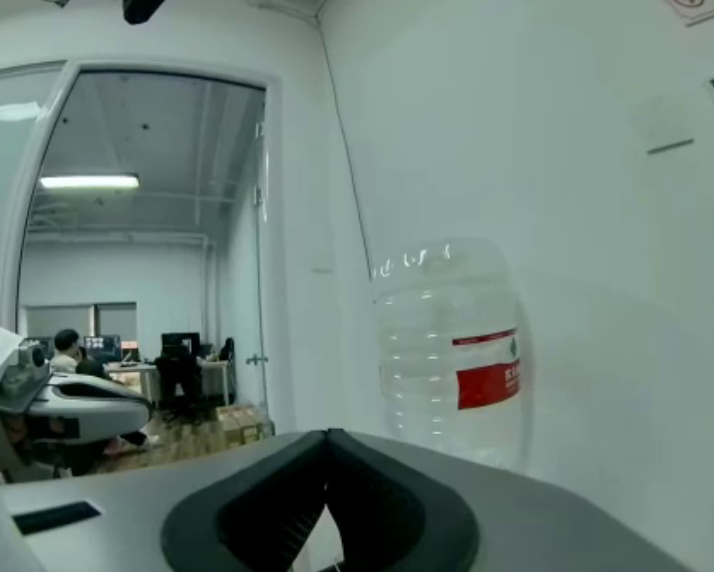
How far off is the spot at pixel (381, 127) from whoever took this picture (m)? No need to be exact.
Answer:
About 0.80 m.
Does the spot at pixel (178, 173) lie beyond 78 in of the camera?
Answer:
Yes.
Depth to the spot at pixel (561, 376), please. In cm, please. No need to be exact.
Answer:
About 40 cm.
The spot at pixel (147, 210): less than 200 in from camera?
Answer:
Yes.
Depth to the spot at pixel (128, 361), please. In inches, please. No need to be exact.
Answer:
About 117 in.
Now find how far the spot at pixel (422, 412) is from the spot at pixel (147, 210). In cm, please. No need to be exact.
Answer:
About 458 cm.
